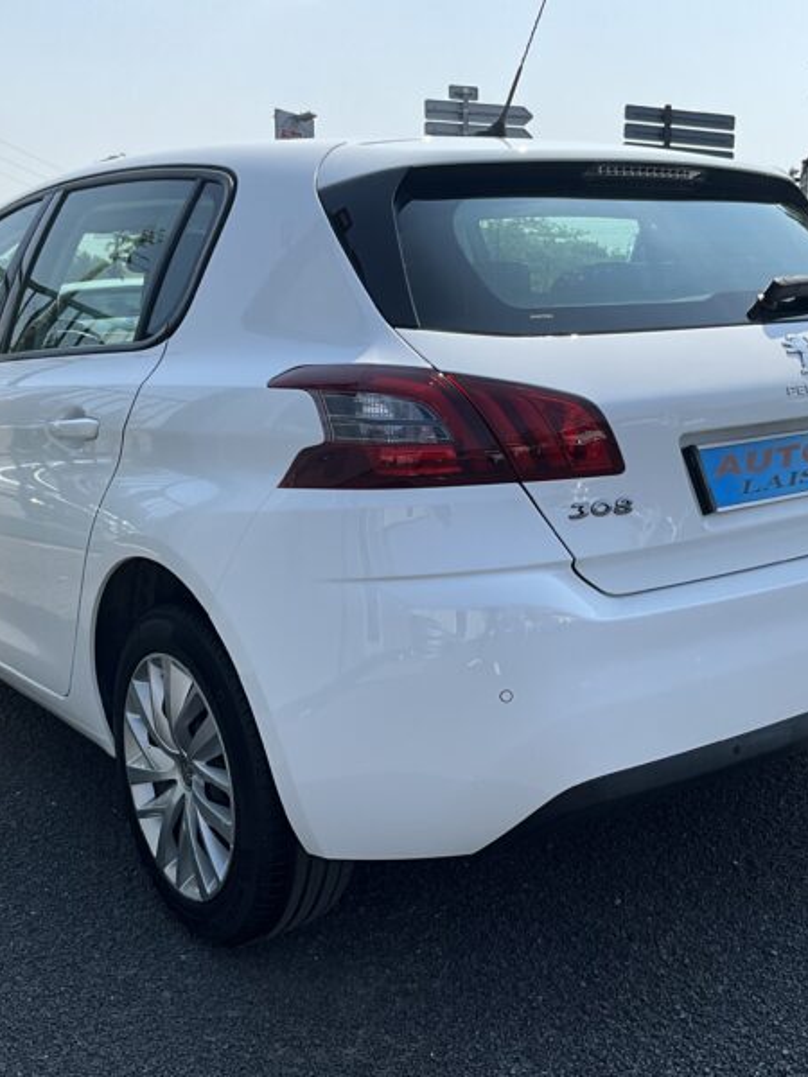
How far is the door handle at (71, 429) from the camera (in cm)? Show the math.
Endpoints: (49, 428), (100, 428)
Actual size ~ 9.3 cm
Size in the image = 100 - 49 = 51 px
Focal length ~ 1200 px
Distance from the camera = focal length * actual size / size in the image = 1200 * 9.3 / 51 = 218.8 cm
